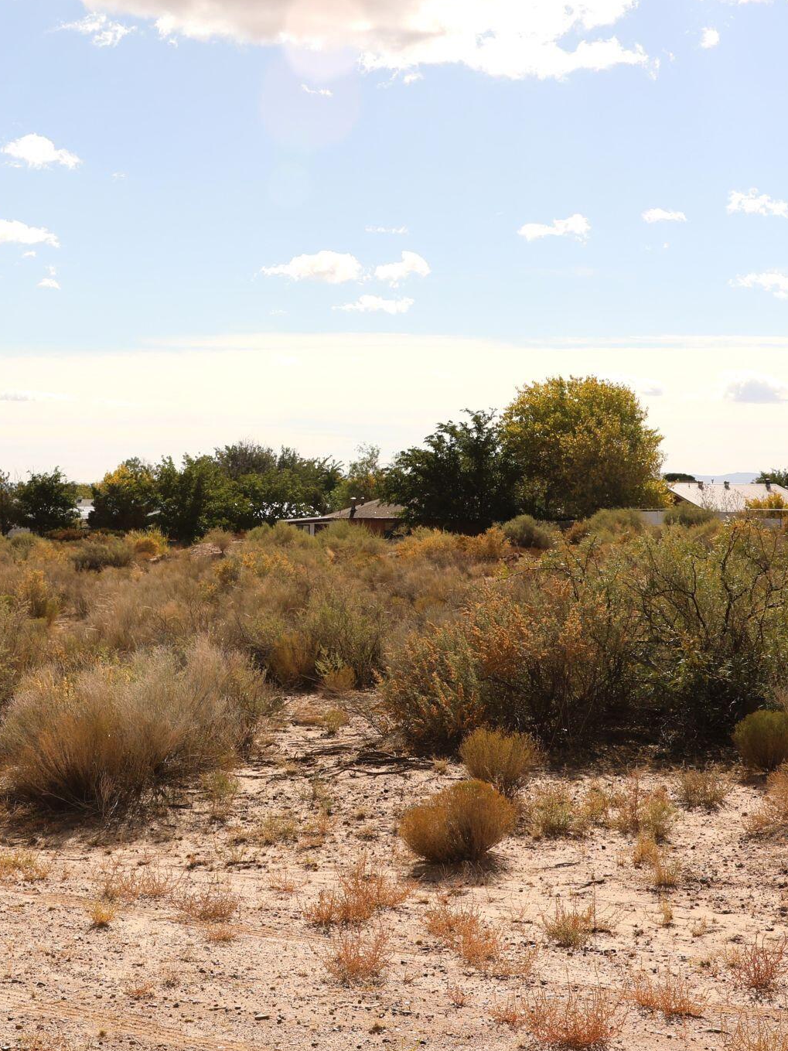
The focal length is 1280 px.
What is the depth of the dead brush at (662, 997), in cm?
609.0
